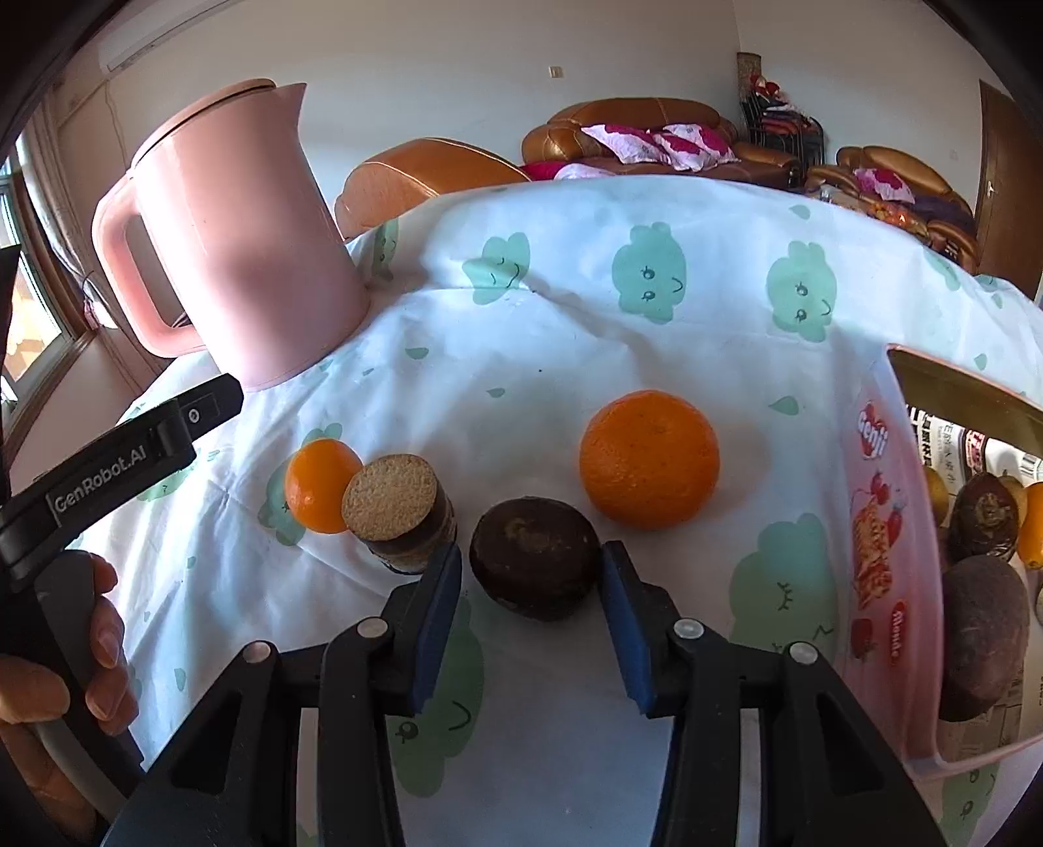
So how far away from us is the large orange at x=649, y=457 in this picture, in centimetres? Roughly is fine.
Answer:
Its depth is about 11 centimetres.
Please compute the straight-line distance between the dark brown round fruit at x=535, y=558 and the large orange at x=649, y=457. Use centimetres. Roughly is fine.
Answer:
It comes to 4 centimetres.
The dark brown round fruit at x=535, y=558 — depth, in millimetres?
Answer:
108 millimetres from the camera.
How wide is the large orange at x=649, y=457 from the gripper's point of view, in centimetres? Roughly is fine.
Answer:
roughly 5 centimetres
